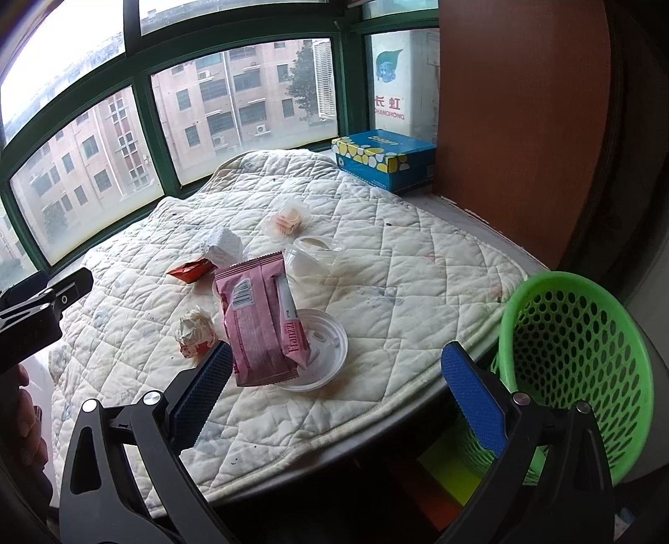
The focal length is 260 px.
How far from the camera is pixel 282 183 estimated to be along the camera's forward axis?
0.59 meters

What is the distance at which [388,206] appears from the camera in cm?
45.9

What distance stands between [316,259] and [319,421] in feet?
0.61

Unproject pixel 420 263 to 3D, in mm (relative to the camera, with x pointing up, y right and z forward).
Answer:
(11, 115, 346)

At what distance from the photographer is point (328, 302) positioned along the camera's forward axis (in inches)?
12.41

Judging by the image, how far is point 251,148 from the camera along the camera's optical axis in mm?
719

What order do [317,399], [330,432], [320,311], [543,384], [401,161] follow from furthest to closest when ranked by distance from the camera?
[401,161] → [543,384] → [320,311] → [317,399] → [330,432]

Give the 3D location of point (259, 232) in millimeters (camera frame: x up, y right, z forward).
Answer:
(67, -138, 442)

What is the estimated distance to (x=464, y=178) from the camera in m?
0.41

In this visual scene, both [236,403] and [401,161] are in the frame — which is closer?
[236,403]

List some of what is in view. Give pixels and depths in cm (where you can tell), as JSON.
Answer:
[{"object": "blue tissue box", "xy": [385, 159], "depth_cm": 45.0}, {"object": "window-side tabletop", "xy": [441, 207]}, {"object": "clear plastic lid", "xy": [330, 352]}]

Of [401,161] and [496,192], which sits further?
[401,161]

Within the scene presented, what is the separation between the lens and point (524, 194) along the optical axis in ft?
1.02

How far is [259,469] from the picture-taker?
17.4 centimetres

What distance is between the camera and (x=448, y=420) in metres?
0.33

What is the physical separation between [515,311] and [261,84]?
0.82 metres

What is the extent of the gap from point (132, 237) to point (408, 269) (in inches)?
25.76

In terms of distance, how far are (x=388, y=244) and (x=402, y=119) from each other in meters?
0.79
